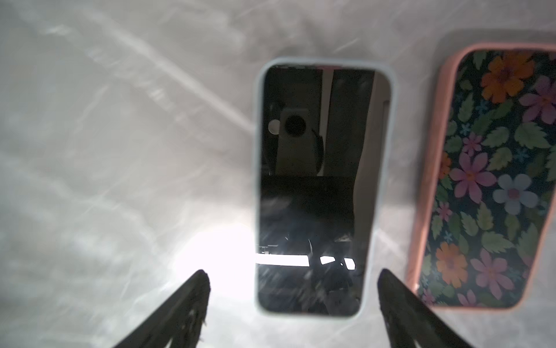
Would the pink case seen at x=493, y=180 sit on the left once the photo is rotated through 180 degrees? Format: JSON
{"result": "yes"}
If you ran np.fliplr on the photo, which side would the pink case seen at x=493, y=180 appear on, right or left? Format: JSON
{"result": "left"}
